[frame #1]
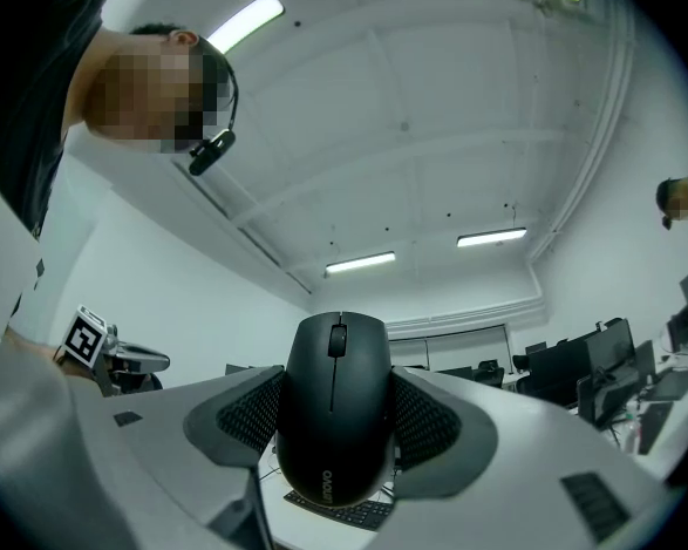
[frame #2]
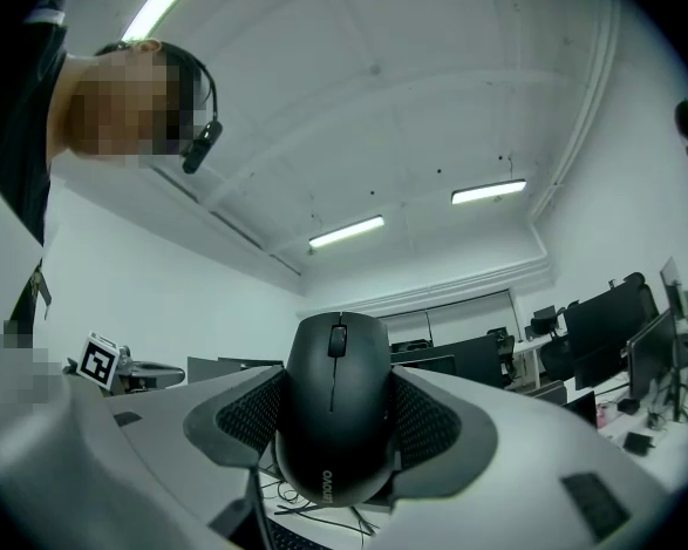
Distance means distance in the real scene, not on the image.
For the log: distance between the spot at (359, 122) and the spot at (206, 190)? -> 243 centimetres
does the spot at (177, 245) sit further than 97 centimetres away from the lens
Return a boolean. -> True
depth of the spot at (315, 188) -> 253 centimetres
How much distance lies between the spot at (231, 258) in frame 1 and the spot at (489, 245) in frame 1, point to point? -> 503 centimetres
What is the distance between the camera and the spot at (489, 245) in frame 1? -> 321 centimetres
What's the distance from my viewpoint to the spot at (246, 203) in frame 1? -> 260 centimetres
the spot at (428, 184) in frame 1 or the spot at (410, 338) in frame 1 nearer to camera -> The spot at (428, 184) in frame 1
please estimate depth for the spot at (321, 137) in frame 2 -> 186 centimetres
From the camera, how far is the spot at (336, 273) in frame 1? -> 427 centimetres
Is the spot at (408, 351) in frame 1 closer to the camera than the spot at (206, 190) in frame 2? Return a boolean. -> False
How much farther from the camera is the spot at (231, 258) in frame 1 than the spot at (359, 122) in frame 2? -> 88 centimetres
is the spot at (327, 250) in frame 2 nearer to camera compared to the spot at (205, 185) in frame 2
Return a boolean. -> False
